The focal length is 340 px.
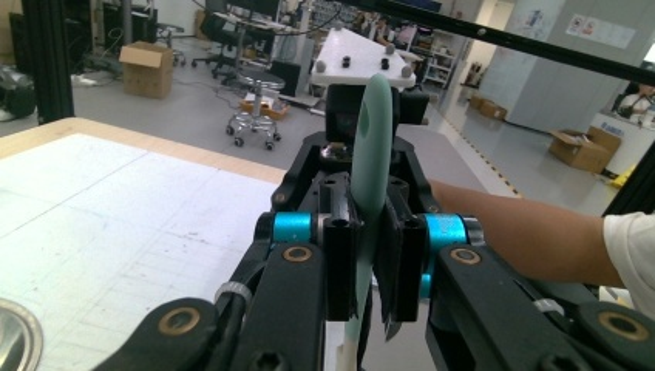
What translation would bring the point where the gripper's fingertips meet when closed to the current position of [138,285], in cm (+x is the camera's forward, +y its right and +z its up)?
(21.4, -19.6, -9.1)

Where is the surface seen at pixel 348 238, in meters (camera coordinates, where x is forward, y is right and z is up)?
(0.081, 0.005, -0.013)

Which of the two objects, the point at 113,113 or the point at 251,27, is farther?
the point at 251,27

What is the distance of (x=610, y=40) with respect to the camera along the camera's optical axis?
11.750 feet

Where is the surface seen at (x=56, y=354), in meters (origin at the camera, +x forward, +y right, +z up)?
(0.254, -0.207, -0.129)

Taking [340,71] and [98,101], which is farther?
[98,101]

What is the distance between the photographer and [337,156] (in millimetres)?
198

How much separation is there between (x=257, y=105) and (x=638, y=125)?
3.988 metres

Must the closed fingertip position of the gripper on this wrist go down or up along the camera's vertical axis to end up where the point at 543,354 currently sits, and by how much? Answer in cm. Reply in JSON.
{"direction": "down", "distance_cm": 1.6}

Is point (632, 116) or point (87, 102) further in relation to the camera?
point (632, 116)

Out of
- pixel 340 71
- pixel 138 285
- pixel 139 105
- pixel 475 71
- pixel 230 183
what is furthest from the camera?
pixel 475 71

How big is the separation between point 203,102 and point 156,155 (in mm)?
2552

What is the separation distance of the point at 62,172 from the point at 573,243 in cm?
63.7

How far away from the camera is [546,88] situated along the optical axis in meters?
4.042

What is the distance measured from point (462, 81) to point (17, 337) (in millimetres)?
4845

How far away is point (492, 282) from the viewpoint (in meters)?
0.062

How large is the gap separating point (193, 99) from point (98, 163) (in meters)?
2.654

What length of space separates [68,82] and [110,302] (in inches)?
49.18

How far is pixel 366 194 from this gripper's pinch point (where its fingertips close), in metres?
0.021

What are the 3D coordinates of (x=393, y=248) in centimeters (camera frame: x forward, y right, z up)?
(8.3, 1.6, -1.5)

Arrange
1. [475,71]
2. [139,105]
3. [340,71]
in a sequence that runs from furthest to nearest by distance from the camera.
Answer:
[475,71] → [139,105] → [340,71]

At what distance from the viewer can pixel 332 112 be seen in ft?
0.602

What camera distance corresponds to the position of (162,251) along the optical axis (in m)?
0.376

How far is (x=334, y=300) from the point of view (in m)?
0.083

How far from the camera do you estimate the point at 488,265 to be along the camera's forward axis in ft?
0.219

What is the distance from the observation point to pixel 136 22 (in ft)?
10.220

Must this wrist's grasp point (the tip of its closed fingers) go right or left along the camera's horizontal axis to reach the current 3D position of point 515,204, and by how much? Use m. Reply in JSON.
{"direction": "right", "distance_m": 0.185}
